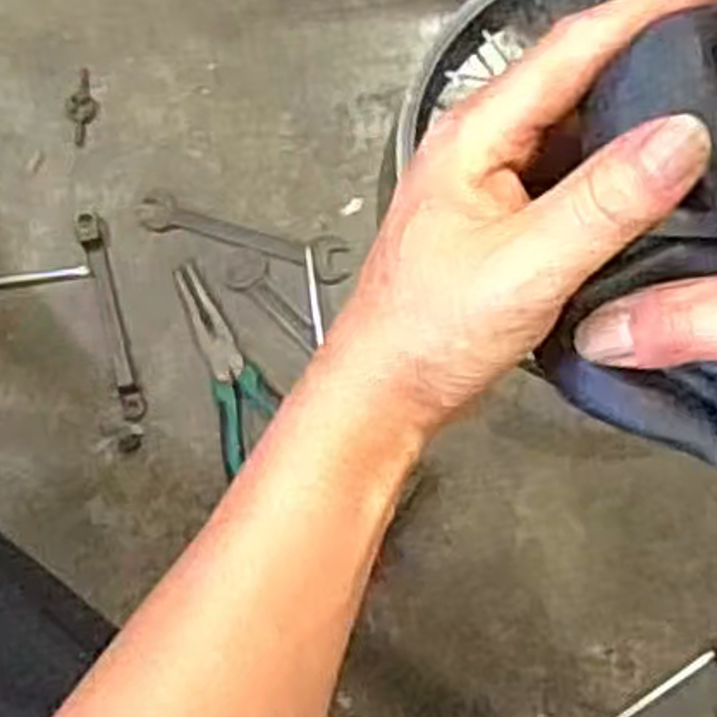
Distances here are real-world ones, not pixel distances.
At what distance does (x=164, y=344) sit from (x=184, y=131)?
5.84 inches

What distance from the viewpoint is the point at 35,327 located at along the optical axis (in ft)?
2.559

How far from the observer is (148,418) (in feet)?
2.540

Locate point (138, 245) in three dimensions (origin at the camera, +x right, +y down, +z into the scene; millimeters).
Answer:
(-150, -78, 779)

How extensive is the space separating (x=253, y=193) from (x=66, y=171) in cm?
13.0

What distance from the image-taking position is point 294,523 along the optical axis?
0.337 m

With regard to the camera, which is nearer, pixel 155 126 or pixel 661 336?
pixel 661 336

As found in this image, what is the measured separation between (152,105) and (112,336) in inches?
6.36

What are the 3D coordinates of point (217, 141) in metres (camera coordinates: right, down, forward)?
(-0.097, -0.150, 0.785)

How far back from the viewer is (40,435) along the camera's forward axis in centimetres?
78.1

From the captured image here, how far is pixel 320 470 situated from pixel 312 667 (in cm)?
5.9

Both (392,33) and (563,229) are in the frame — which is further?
(392,33)

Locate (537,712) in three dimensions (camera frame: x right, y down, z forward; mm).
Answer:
(119, 235, 770)

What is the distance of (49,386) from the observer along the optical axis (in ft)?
2.567

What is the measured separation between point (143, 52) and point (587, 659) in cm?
51.2

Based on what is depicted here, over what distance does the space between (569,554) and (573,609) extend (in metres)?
0.036

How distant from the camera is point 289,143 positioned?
782 mm

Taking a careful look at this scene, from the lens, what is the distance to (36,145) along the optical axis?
0.782 meters

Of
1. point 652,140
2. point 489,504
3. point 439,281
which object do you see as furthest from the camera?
point 489,504

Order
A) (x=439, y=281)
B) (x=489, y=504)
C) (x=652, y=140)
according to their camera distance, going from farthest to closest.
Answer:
1. (x=489, y=504)
2. (x=439, y=281)
3. (x=652, y=140)

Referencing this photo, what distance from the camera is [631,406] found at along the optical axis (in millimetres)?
354

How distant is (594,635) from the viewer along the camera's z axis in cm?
77.4
